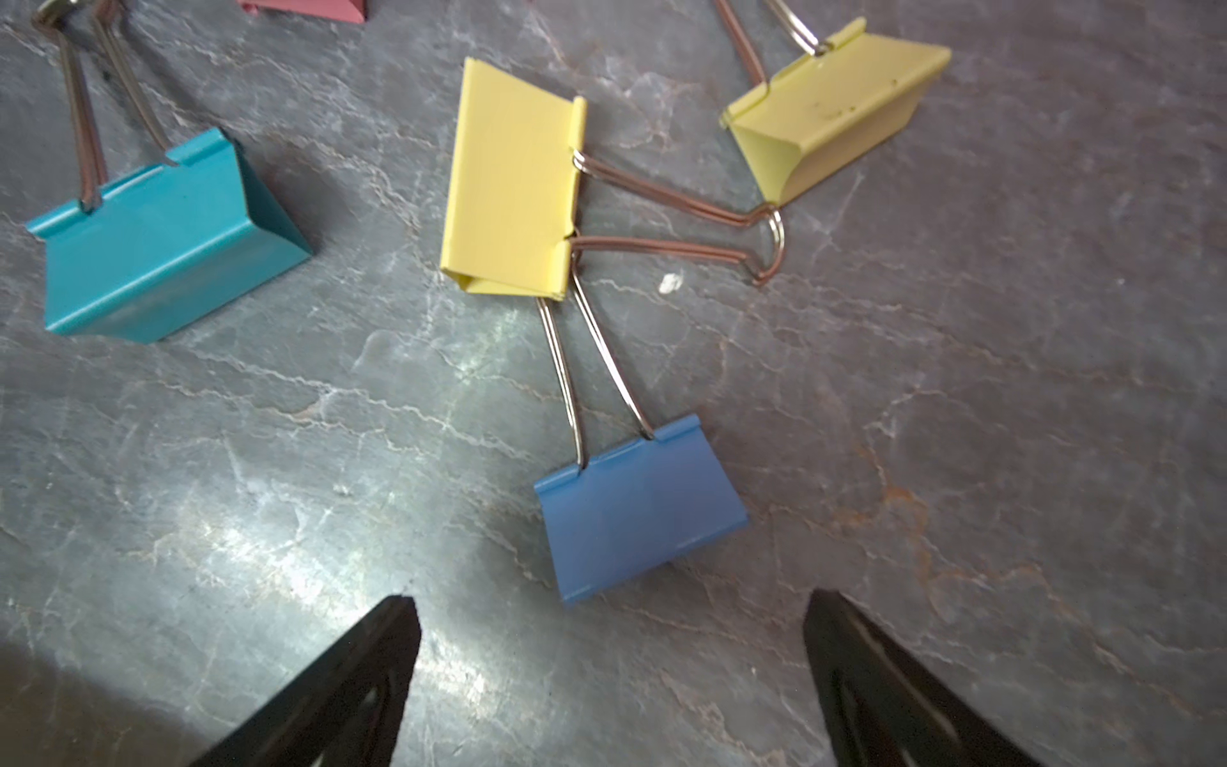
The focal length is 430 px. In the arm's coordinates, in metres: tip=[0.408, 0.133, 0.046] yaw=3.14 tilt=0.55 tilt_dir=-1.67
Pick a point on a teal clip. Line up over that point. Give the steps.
Teal clip: at (165, 247)
Spot straight below the gripper: (605, 601)
Gap right in the picture ≈ -0.109 m
Gap up in the picture ≈ 0.081 m
Picture right, in the arm's axes = (cos(yaw), sin(yaw)) = (cos(3.14), sin(3.14)) = (-1.000, 0.002)
Picture up, in the arm's axes = (-sin(yaw), cos(yaw)) = (-0.002, -1.000)
Move = gap right × picture right + gap up × picture up = -0.109 × (-1.000, 0.002) + 0.081 × (-0.002, -1.000) = (0.109, -0.081) m
New position = tip + move = (0.408, 0.133) + (0.109, -0.081) = (0.517, 0.052) m
Distance to move = √(0.109² + (-0.081)²) = 0.136 m
Lined up before the move (within 0.02 m)? 0.136 ≥ 0.02, so no
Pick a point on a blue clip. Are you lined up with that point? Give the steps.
Blue clip: at (640, 508)
Spot straight below the gripper: (605, 601)
Gap right in the picture ≈ 0.010 m
Gap up in the picture ≈ 0.020 m
Picture right, in the arm's axes = (cos(yaw), sin(yaw)) = (cos(3.14), sin(3.14)) = (-1.000, 0.002)
Picture up, in the arm's axes = (-sin(yaw), cos(yaw)) = (-0.002, -1.000)
Move = gap right × picture right + gap up × picture up = 0.010 × (-1.000, 0.002) + 0.020 × (-0.002, -1.000) = (-0.010, -0.020) m
New position = tip + move = (0.408, 0.133) + (-0.010, -0.020) = (0.398, 0.113) m
Distance to move = √((-0.010)² + (-0.020)²) = 0.022 m
Lined up (within 0.02 m)? 0.022 ≥ 0.02, so no
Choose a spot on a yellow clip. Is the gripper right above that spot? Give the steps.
Yellow clip: at (512, 179)
Spot straight below the gripper: (605, 601)
Gap right in the picture ≈ -0.025 m
Gap up in the picture ≈ 0.101 m
Picture right, in the arm's axes = (cos(yaw), sin(yaw)) = (cos(3.14), sin(3.14)) = (-1.000, 0.002)
Picture up, in the arm's axes = (-sin(yaw), cos(yaw)) = (-0.002, -1.000)
Move = gap right × picture right + gap up × picture up = -0.025 × (-1.000, 0.002) + 0.101 × (-0.002, -1.000) = (0.025, -0.101) m
New position = tip + move = (0.408, 0.133) + (0.025, -0.101) = (0.433, 0.032) m
Distance to move = √(0.025² + (-0.101)²) = 0.104 m
Lined up (within 0.02 m)? 0.104 ≥ 0.02, so no
